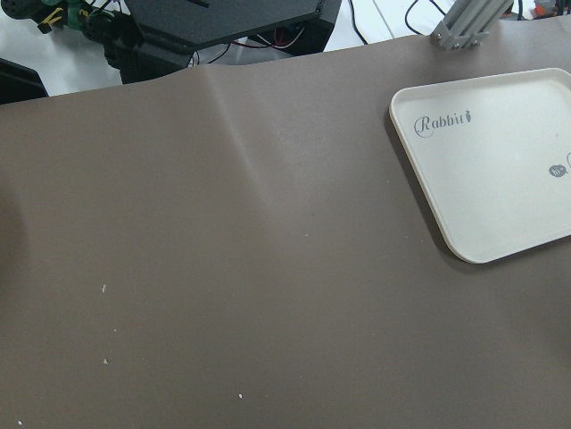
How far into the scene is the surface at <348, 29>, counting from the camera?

67.9cm

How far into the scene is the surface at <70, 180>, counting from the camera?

38.3cm

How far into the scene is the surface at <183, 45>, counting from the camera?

44.8cm

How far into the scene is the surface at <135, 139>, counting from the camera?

41.2cm

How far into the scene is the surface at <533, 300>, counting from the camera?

44.6cm

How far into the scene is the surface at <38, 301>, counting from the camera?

34.2cm

